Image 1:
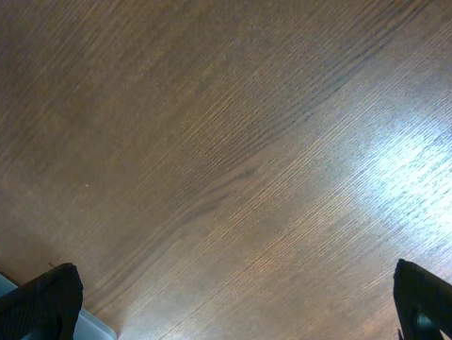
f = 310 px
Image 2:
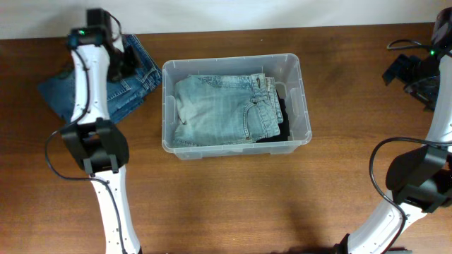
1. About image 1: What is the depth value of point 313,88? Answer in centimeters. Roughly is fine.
28
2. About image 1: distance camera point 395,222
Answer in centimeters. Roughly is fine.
31
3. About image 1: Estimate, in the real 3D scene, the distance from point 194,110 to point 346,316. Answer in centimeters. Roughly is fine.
28
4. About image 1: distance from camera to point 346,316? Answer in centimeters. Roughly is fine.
34
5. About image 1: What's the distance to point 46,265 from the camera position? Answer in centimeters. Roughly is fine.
32
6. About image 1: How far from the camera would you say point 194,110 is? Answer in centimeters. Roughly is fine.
28
